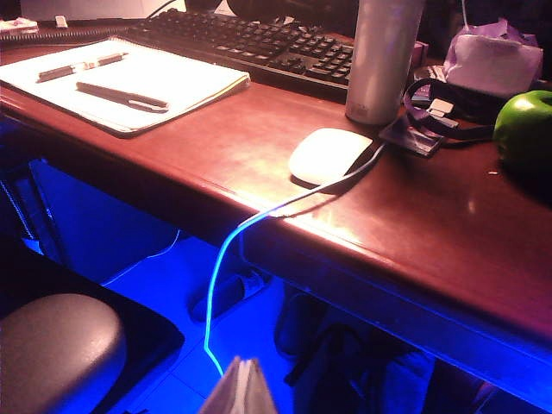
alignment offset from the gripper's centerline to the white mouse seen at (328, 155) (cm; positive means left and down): -5.0, 6.0
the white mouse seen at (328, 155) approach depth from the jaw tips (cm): 29.3
